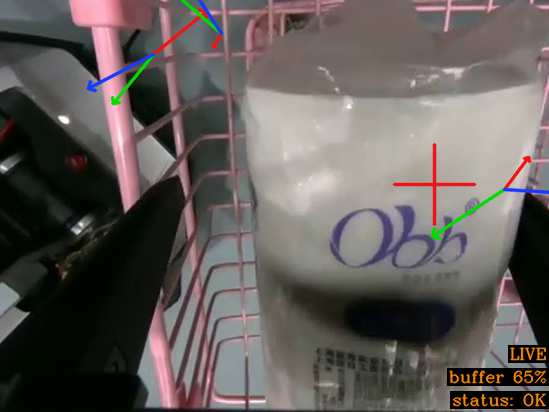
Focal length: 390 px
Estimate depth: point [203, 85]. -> It's roughly 737 millimeters from the lens.
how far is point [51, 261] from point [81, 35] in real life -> Estimated: 462 millimeters.
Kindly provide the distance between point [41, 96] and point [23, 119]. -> Best guess: 63 millimeters.
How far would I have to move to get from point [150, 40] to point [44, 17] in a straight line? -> Roughly 173 millimeters in a straight line.
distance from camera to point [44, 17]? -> Roughly 682 millimeters from the viewpoint.
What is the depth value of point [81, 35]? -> It's roughly 685 millimeters from the lens.
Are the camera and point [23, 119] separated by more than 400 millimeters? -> Yes
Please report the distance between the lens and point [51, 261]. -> I'd say 854 millimeters.
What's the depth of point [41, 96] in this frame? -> Its depth is about 600 millimeters.
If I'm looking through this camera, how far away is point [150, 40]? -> Estimated at 696 millimeters.
